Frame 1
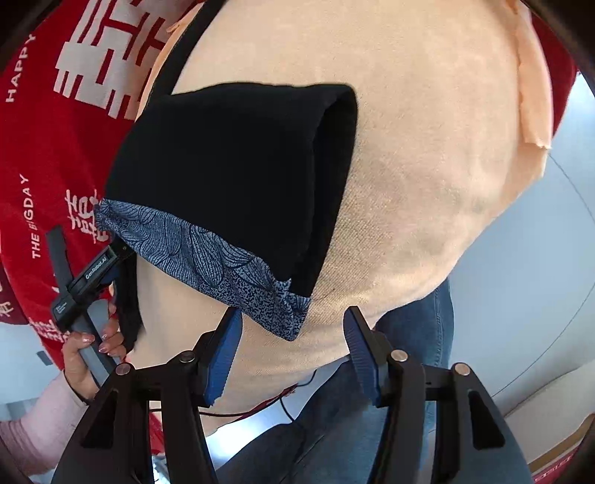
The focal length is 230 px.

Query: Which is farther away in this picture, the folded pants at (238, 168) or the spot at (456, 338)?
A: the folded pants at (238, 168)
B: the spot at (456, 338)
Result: B: the spot at (456, 338)
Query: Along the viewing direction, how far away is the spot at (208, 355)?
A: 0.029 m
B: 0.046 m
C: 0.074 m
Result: C: 0.074 m
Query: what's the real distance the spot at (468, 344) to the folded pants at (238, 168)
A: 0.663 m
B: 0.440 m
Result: A: 0.663 m
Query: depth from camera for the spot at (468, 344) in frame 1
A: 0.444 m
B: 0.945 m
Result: A: 0.444 m
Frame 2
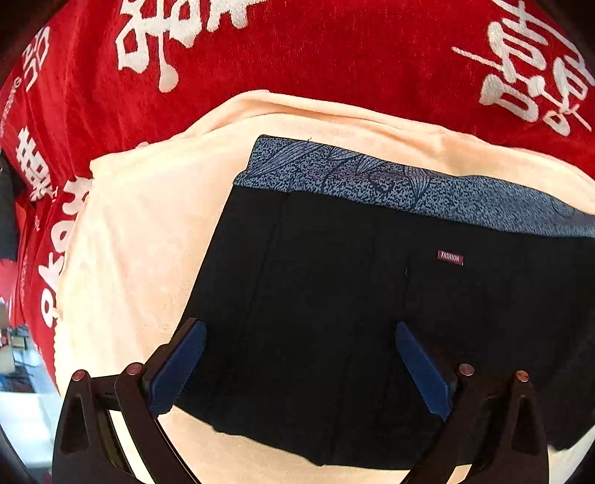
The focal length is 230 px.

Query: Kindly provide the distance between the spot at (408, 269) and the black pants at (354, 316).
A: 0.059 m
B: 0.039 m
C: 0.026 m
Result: B: 0.039 m
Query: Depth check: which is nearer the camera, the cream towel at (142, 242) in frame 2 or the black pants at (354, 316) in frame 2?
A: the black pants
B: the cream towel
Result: A: the black pants
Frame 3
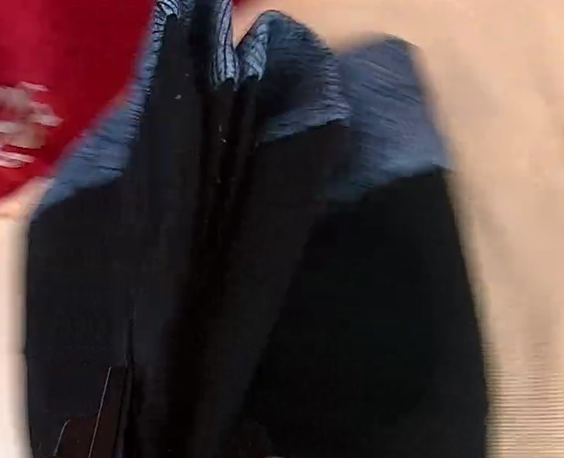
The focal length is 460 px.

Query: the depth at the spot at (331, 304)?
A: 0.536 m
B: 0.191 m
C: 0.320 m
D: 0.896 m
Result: B: 0.191 m
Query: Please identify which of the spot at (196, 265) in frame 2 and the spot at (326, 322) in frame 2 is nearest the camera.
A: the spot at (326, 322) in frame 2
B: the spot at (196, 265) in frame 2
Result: A: the spot at (326, 322) in frame 2
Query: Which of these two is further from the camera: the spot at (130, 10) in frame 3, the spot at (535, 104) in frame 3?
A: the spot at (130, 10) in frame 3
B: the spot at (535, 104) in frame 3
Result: A: the spot at (130, 10) in frame 3
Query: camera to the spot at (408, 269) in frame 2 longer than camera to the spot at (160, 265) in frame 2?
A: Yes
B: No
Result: B: No
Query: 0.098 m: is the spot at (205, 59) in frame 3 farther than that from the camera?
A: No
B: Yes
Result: B: Yes
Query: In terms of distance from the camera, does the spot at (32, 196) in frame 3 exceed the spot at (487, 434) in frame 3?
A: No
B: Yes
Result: B: Yes
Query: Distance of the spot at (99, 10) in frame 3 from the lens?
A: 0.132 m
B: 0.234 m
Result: B: 0.234 m
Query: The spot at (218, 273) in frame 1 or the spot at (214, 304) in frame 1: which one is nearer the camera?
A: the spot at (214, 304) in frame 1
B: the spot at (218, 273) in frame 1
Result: B: the spot at (218, 273) in frame 1
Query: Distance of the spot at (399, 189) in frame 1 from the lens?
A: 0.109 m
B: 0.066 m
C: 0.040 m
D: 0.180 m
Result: A: 0.109 m
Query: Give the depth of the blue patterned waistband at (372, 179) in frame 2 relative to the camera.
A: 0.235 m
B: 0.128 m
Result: B: 0.128 m
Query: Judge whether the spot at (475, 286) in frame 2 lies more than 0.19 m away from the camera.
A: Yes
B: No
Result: B: No
